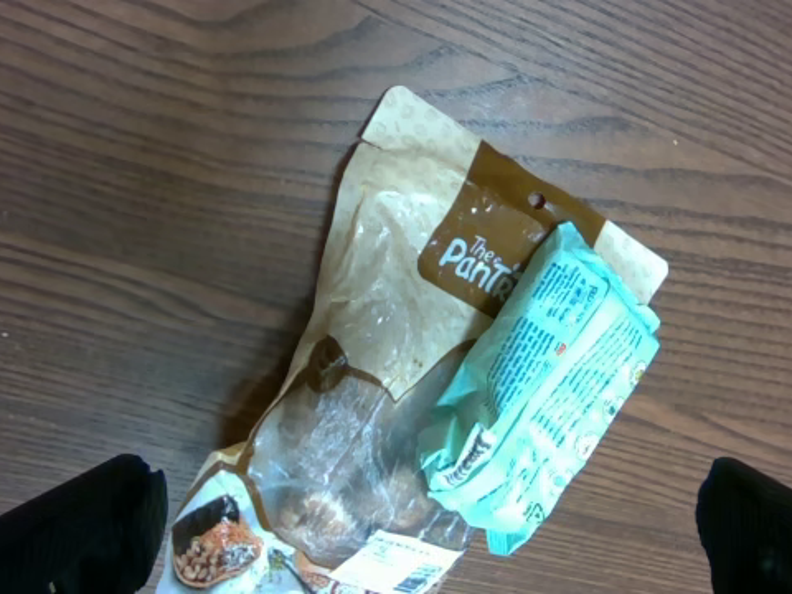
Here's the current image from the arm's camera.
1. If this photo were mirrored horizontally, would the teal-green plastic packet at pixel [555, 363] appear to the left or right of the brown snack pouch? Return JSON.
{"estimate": "left"}
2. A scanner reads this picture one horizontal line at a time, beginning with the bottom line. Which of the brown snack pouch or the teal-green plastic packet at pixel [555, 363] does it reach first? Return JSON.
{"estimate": "the brown snack pouch"}
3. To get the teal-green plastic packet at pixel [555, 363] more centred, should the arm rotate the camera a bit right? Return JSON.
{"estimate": "yes"}
